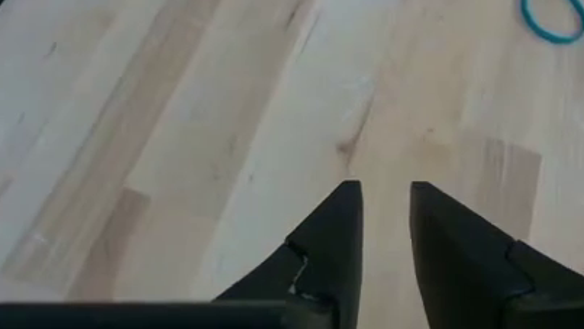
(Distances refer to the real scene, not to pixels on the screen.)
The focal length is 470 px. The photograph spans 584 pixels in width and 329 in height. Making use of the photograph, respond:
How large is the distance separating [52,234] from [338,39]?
0.506 feet

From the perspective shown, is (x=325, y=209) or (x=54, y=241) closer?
(x=325, y=209)

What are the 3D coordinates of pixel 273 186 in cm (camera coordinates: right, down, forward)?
(-0.8, 0.9, 21.3)

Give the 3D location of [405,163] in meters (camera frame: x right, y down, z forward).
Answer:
(0.053, -0.001, 0.216)

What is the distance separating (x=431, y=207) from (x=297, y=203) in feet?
0.41

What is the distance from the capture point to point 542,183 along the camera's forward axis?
8.39 inches

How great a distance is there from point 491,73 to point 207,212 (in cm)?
15.6

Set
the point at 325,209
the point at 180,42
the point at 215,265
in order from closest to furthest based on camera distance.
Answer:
the point at 325,209, the point at 215,265, the point at 180,42

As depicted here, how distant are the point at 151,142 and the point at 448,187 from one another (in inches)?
5.37

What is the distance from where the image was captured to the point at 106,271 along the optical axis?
0.20 meters

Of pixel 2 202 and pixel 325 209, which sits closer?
pixel 325 209

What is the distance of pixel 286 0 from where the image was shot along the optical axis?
9.62 inches

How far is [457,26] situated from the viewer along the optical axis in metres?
0.24

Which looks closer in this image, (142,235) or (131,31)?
(142,235)

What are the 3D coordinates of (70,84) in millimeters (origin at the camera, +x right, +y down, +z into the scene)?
(-101, -37, 229)

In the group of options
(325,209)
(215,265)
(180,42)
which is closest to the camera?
(325,209)

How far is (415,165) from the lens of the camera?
0.22 m

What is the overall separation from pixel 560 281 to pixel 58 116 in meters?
0.22

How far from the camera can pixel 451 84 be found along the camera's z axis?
22.9 cm

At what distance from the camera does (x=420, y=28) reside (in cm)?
23.9

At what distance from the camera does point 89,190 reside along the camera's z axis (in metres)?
0.21

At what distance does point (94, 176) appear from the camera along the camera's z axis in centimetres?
21.5

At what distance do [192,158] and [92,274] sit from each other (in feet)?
0.20
